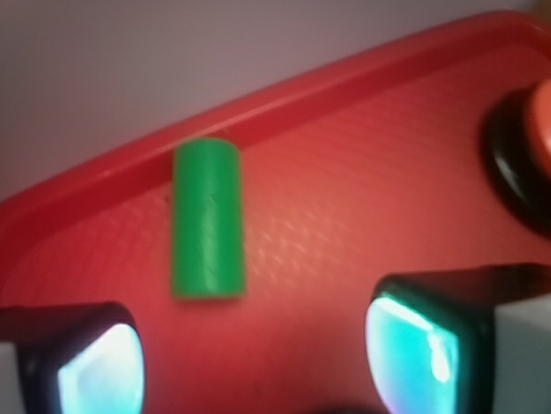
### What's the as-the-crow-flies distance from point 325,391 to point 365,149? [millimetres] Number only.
123

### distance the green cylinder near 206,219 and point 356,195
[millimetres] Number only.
79

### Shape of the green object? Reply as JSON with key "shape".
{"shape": "cylinder"}

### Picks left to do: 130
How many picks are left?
130 picks

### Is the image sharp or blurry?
Somewhat blurry

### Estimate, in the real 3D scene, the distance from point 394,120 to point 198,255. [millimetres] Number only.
132

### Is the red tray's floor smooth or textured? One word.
textured

